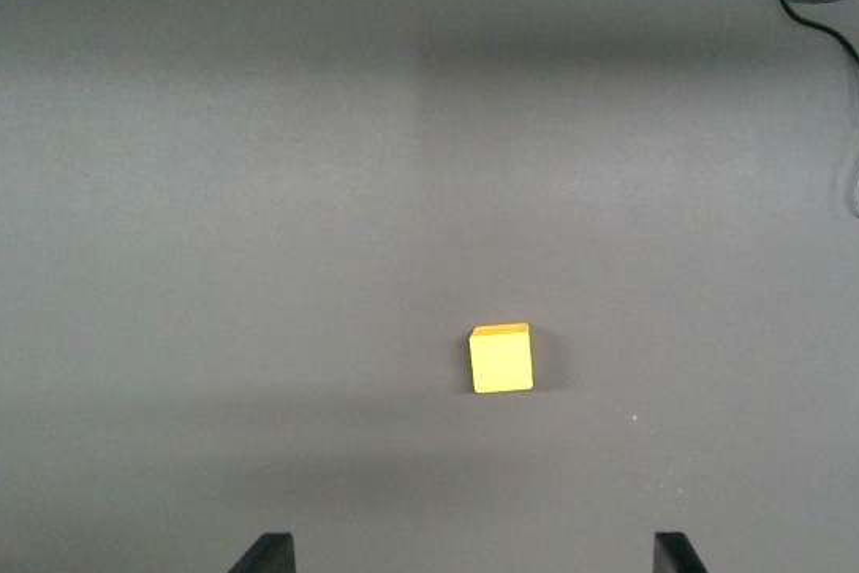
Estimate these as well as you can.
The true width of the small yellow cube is 0.050 meters.
